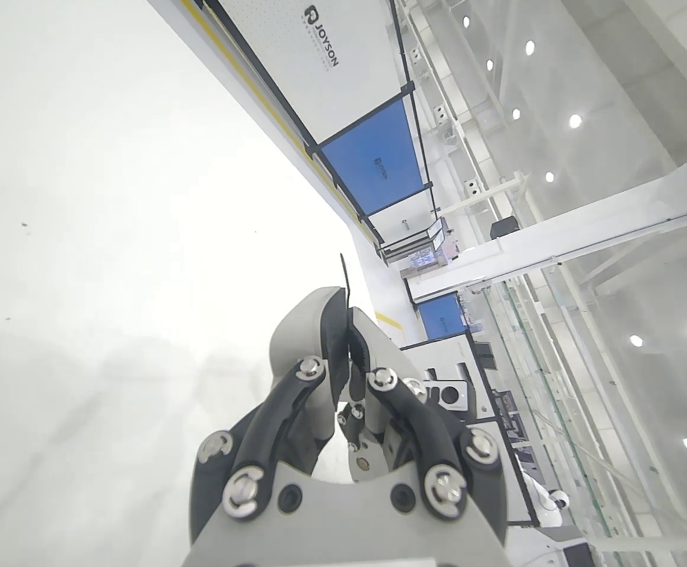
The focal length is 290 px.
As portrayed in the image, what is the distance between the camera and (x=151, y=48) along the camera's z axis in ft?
0.918

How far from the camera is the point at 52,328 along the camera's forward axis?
132 mm

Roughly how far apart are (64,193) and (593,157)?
16.627 ft

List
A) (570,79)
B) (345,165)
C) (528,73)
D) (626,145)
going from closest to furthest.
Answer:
1. (345,165)
2. (626,145)
3. (570,79)
4. (528,73)

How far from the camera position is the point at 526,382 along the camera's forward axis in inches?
177.61

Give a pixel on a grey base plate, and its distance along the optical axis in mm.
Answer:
(351,532), 50 mm

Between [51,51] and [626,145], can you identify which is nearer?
[51,51]

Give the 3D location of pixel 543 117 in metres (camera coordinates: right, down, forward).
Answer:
(2.918, -2.415, 4.071)

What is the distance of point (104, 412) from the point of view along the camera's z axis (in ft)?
0.447

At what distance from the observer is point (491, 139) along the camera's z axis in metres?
4.811

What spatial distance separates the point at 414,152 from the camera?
2.787m

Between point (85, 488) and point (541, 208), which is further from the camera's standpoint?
point (541, 208)

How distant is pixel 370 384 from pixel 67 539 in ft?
0.500

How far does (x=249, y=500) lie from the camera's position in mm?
54

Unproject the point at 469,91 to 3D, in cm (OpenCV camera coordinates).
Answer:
(219.5, -333.3, 494.6)

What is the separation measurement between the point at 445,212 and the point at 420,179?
1.623 metres

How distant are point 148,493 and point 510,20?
20.731 ft

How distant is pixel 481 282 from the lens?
388.1 centimetres
